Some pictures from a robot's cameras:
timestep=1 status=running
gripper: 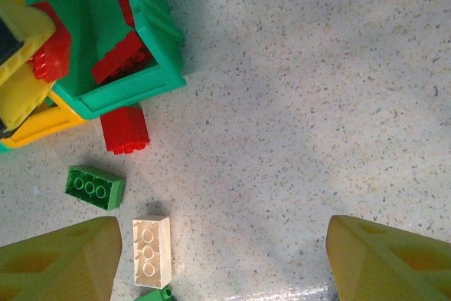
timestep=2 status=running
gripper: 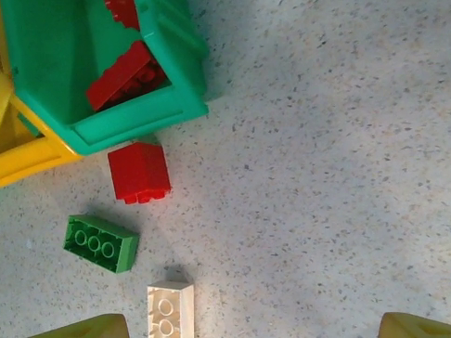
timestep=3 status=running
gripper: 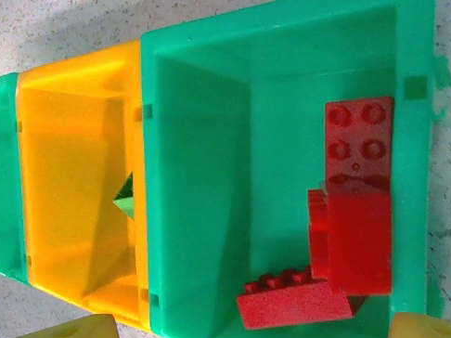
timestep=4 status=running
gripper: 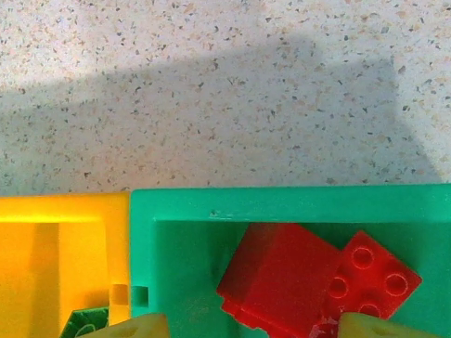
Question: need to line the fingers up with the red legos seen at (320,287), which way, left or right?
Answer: Right.

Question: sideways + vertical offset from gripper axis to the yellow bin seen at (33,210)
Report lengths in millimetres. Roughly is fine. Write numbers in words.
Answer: Left: eighty-three millimetres, up: seven millimetres.

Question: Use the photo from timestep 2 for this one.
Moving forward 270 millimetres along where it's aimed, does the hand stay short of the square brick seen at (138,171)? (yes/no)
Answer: No.

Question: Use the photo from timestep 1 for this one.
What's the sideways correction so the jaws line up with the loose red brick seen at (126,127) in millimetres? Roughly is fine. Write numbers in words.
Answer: Left: ninety-three millimetres.

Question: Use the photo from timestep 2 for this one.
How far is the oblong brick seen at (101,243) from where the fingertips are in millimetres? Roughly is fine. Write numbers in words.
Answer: Two hundred forty-eight millimetres.

